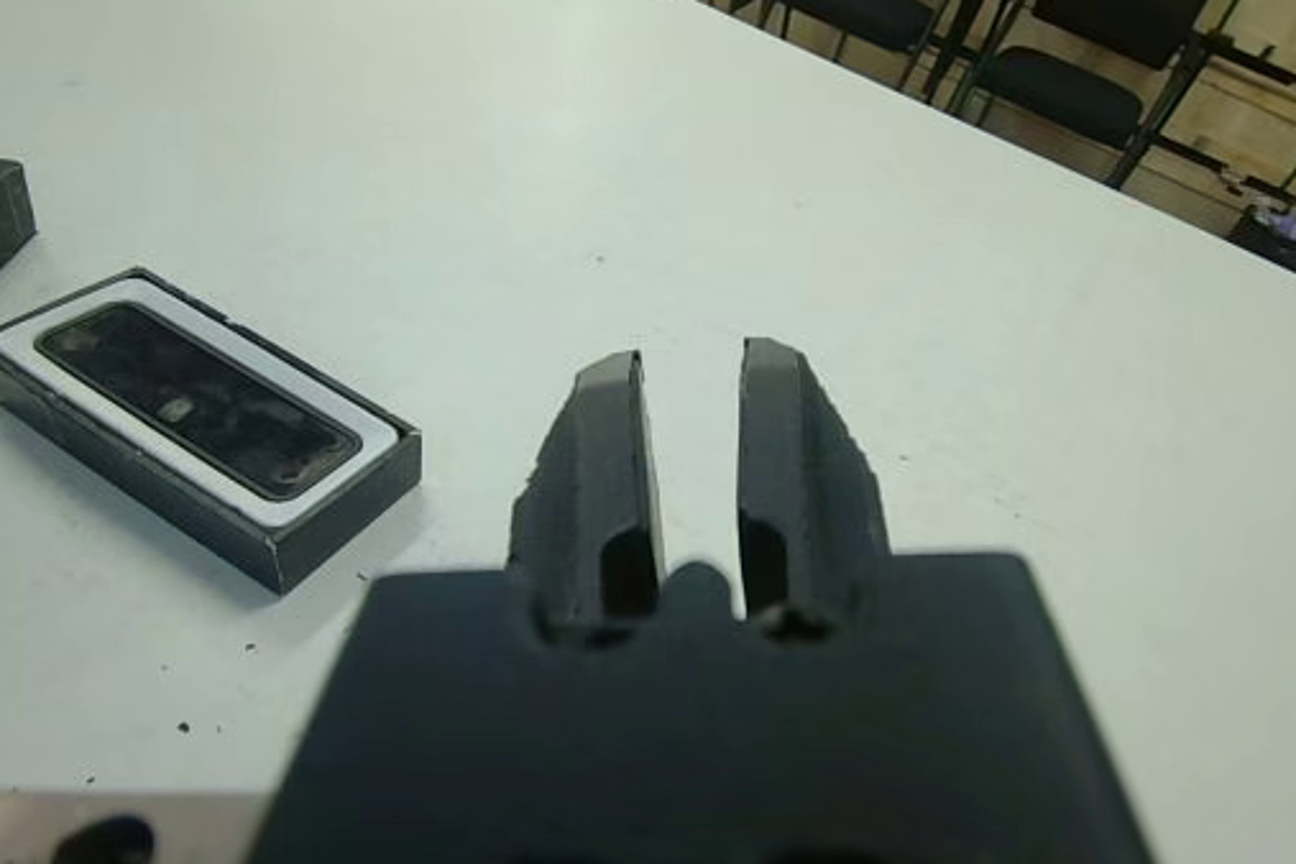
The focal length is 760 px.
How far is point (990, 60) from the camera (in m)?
2.240
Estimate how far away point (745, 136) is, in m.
0.466
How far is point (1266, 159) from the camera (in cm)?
234.6
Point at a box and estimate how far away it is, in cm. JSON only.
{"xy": [256, 504], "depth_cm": 17.8}
